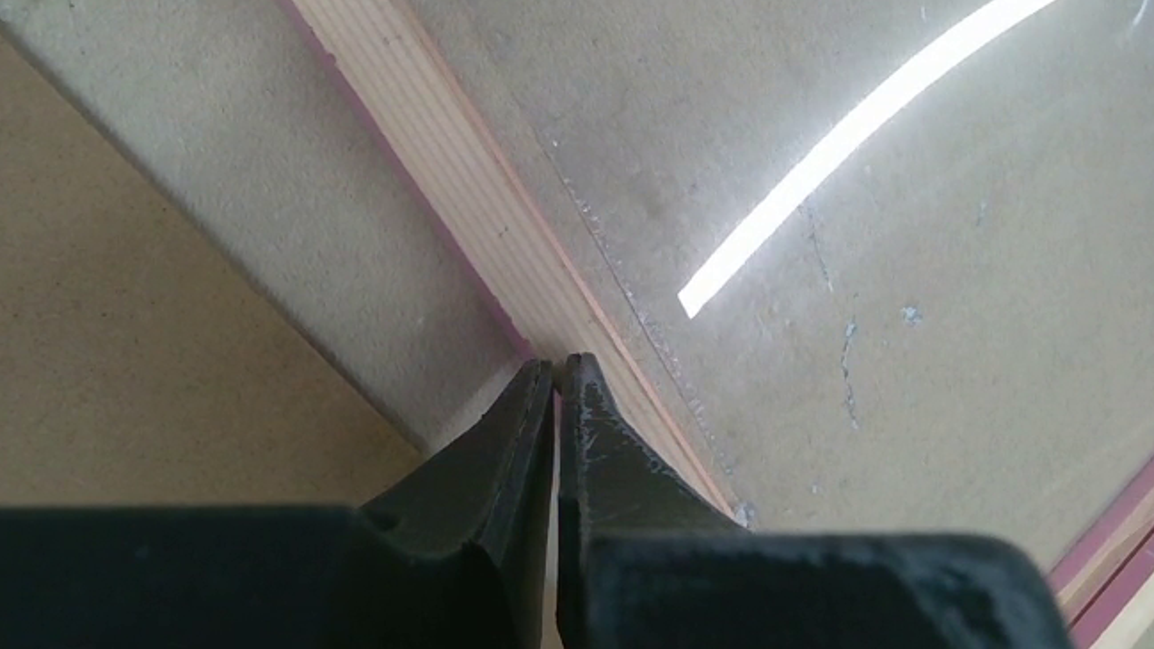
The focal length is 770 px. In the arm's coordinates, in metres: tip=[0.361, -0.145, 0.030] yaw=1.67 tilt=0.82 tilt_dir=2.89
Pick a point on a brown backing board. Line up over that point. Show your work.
Brown backing board: at (73, 370)
Going straight down, the gripper lands at: (534, 353)
Error right in the image ≈ -0.085 m
Error up in the image ≈ 0.004 m
Image right, in the arm's axes = (cos(yaw), sin(yaw)) = (cos(1.67), sin(1.67)) = (-0.099, 0.995)
Image up, in the arm's axes = (-sin(yaw), cos(yaw)) = (-0.995, -0.099)
Move = error right · image right + error up · image up = -0.085 · (-0.099, 0.995) + 0.004 · (-0.995, -0.099) = (0.004, -0.085) m
Goal = tip + move = (0.361, -0.145) + (0.004, -0.085) = (0.365, -0.230) m
Length of the move = √(0.004² + (-0.085)²) = 0.085 m
Already lined up (within 0.02 m)? 0.085 ≥ 0.02, so no
